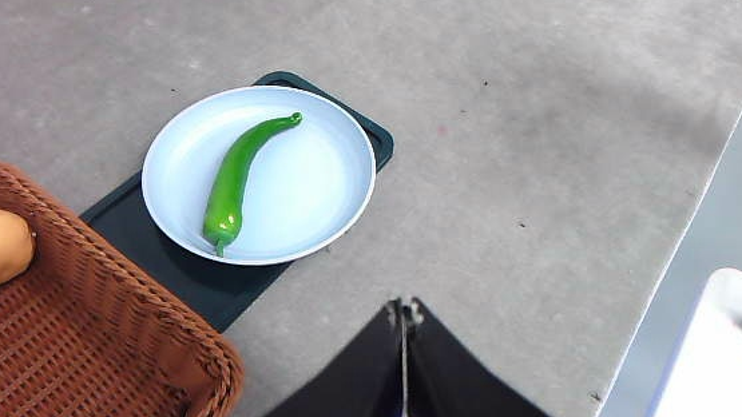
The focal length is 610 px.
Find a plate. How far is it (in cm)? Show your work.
Position in the image: (309, 187)
Edge pixels: (142, 175), (375, 175)
Apparent size = 375 - 142 = 233 px
Actual size ~ 19.9 cm
Distance = focal length * actual size / apparent size = 610 * 19.9 / 233 = 52.1 cm
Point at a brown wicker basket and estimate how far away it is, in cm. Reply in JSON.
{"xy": [83, 349], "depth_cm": 44.6}
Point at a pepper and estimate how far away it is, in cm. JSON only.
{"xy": [223, 218], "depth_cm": 49.5}
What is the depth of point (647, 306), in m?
0.532
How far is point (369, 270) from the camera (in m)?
0.523
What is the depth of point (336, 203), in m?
0.551
